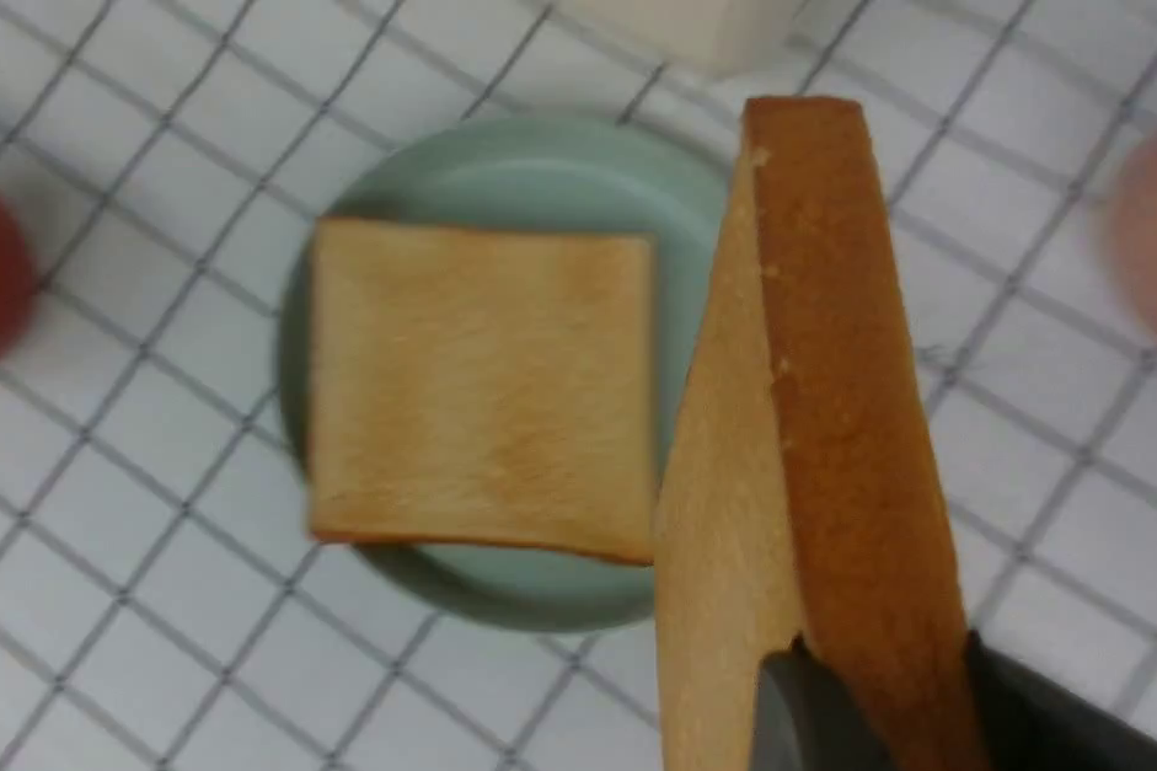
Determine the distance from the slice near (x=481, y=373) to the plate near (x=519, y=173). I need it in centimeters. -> I'd say 8.5cm.
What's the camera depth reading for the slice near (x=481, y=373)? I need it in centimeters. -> That's 37.1cm.
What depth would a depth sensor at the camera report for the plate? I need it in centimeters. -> Roughly 40.8cm from the viewpoint.
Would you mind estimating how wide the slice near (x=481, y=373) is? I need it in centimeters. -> It measures about 11.4cm.
